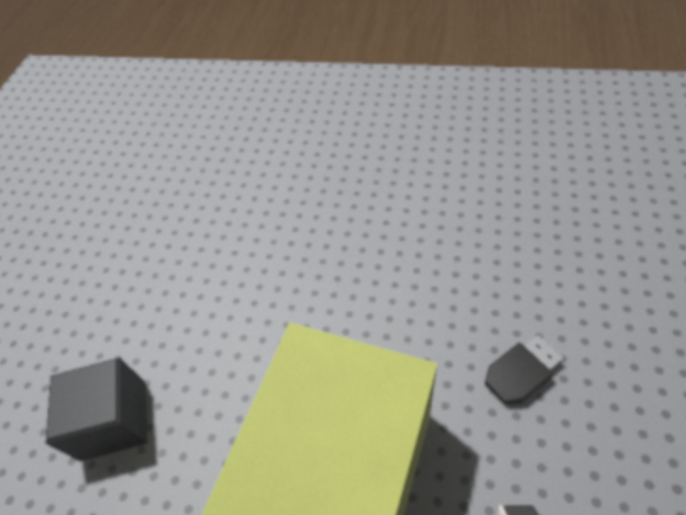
Need depth of the plug at (x=522, y=371) from the camera.
=> About 21.9 centimeters
Tell me how far into the scene the spot at pixel (x=405, y=371) sits, measured from the camera.
=> About 17.6 centimeters
Am I right that the spot at pixel (x=293, y=132) is closer to the camera than the spot at pixel (x=656, y=231), or not? (Y/N)
=> N
I need to know: is the spot at pixel (x=414, y=393) nearer the camera than the spot at pixel (x=185, y=249) is? (Y/N)
=> Y
What's the as-the-crow-flies distance from the plug at (x=522, y=371) to the spot at pixel (x=656, y=231)?
=> About 11.0 centimeters
Distance, the spot at pixel (x=185, y=249) to the spot at pixel (x=293, y=132)?
=> About 10.3 centimeters
